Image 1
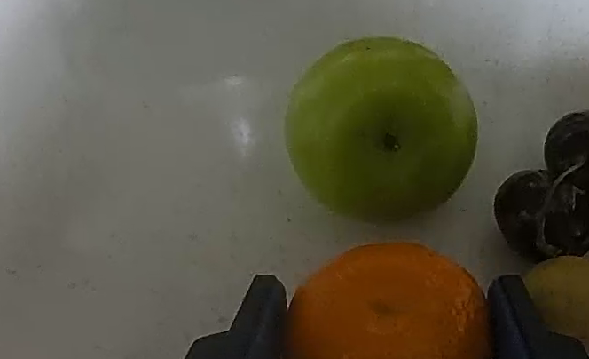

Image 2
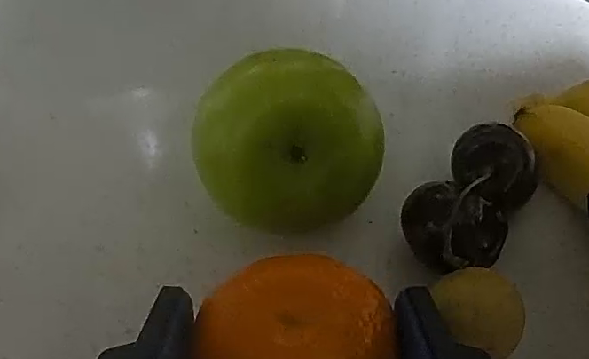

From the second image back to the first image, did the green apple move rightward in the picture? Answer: yes
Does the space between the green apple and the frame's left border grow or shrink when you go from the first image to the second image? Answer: shrink
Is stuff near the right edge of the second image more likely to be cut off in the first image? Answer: yes
